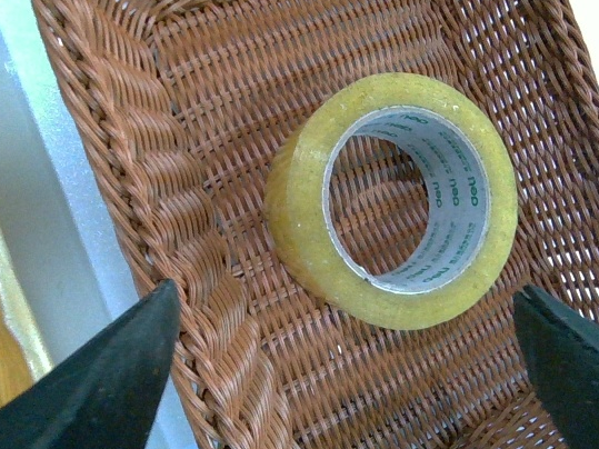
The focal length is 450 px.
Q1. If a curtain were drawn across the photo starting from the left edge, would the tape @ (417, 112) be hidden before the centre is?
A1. no

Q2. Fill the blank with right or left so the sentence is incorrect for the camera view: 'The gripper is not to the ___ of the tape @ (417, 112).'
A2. left

